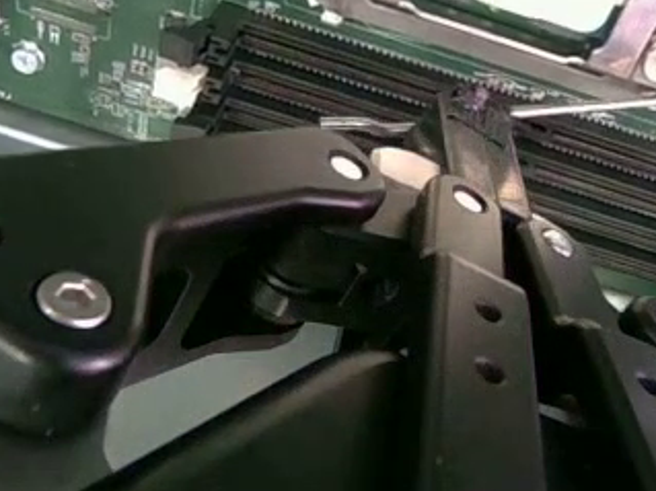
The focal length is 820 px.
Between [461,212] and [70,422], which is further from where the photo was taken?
[461,212]

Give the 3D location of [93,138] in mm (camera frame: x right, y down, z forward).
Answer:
(-58, -27, 208)

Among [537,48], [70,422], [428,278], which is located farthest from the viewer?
[537,48]

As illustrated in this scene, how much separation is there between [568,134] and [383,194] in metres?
0.080

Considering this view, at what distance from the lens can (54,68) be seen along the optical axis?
19.7 cm

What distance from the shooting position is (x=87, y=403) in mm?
73

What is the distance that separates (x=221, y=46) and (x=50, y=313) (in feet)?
0.343

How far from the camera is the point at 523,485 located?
7.0 centimetres

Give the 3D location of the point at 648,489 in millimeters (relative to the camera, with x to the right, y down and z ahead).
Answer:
(30, 23, 76)

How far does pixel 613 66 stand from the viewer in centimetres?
15.8

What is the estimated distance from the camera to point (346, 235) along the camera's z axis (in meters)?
0.108

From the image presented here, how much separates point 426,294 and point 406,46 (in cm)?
9.3

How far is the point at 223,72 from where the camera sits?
0.176 m

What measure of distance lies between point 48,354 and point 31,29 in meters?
0.143

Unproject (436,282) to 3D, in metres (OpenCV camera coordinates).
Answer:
(0.013, 0.004, 0.094)

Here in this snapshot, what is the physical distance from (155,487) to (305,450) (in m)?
0.014

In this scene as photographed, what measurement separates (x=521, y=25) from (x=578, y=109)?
0.082 feet

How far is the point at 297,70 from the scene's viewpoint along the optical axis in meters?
0.178

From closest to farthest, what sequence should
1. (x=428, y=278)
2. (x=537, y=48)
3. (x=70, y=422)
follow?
(x=70, y=422) < (x=428, y=278) < (x=537, y=48)

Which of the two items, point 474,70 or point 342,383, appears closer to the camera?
point 342,383

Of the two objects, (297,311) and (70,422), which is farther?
(297,311)

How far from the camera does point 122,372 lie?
74 mm

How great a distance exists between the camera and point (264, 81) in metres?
0.181
